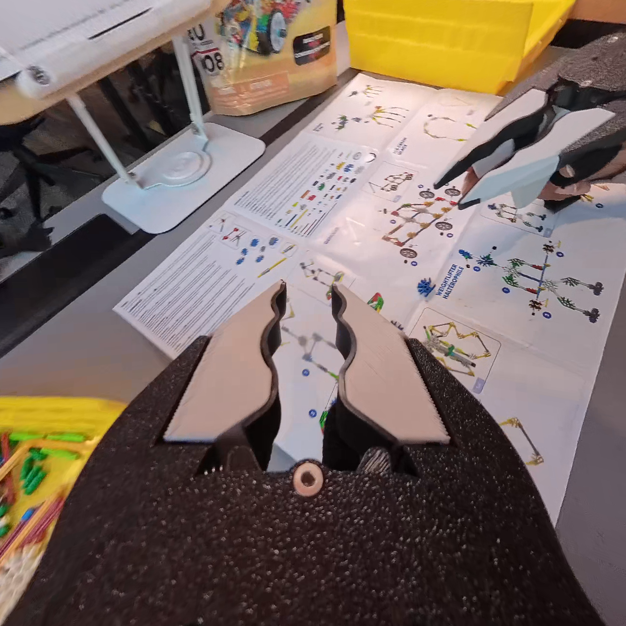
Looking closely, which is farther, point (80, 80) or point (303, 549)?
point (80, 80)

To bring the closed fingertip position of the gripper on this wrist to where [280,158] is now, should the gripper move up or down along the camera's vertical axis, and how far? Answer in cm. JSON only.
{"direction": "up", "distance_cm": 21.9}

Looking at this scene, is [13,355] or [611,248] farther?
[13,355]

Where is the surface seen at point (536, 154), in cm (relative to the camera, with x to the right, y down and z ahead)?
(16.7, -11.8, 19.6)

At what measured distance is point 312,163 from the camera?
382mm

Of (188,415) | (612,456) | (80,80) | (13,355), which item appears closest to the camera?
(188,415)

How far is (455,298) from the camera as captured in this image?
260 mm

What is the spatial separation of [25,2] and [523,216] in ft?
1.62

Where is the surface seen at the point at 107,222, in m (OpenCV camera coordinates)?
(-0.292, -0.128, 0.374)

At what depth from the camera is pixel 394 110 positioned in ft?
1.37

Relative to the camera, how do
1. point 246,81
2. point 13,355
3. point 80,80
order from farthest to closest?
point 246,81, point 13,355, point 80,80

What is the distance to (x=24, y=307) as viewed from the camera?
31.8 cm

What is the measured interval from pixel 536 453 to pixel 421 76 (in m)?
0.55

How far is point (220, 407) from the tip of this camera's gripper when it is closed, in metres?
0.10

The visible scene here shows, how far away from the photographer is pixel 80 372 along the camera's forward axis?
0.882 ft

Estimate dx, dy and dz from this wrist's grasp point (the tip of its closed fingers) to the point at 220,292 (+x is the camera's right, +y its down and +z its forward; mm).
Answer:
(-104, -8, 142)

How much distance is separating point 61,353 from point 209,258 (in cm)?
18.5

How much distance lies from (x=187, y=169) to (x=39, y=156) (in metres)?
1.76

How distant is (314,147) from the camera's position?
40.0 centimetres

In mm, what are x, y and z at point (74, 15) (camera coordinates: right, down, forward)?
(-206, -257, 227)

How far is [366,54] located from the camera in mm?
459

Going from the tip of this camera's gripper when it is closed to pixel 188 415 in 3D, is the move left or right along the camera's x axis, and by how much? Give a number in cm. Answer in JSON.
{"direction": "left", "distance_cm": 3.2}

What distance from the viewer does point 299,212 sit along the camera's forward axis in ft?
1.12

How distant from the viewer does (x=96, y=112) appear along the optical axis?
6.699 feet

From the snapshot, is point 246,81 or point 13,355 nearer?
point 13,355

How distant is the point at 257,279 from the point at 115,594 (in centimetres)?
27.3

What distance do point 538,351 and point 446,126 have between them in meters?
0.34
